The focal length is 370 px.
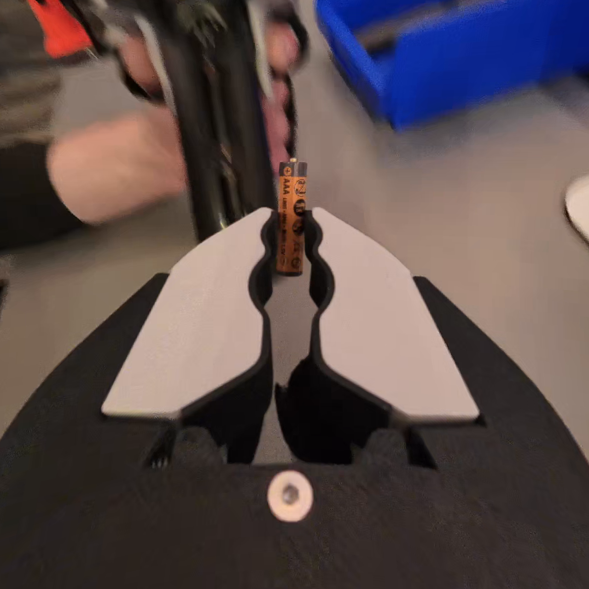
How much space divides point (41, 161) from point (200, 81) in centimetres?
21.8

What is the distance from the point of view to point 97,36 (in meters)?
1.909

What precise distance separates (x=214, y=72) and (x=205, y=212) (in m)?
0.069

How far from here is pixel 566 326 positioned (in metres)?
0.240

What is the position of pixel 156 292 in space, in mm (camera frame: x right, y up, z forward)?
(-33, 1, 89)

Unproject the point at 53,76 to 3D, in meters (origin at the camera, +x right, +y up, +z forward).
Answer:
(-1.540, 1.397, 2.159)

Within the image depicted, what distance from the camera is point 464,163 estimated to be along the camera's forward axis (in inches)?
12.24

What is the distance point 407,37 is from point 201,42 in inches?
6.67

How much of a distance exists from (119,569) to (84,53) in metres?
3.082

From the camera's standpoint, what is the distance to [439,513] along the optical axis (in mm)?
53

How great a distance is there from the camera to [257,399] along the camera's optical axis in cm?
7.6

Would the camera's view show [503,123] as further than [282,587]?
Yes

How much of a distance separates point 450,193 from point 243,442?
0.244 metres

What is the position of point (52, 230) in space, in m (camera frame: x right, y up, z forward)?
(-0.222, 0.062, 0.334)

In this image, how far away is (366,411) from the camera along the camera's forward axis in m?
0.070

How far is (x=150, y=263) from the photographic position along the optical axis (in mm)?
328

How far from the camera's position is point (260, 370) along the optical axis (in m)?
0.074

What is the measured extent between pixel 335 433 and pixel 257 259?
16.9 centimetres

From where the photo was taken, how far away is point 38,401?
68 millimetres
